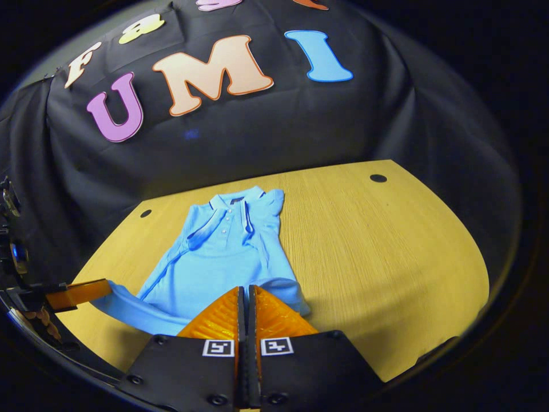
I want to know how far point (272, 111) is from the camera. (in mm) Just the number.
501
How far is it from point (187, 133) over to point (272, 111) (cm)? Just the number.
28.7
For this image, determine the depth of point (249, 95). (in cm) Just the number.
46.1
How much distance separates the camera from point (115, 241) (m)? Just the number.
0.445
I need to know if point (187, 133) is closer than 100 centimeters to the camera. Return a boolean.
True
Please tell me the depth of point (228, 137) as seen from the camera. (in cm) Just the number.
54.2
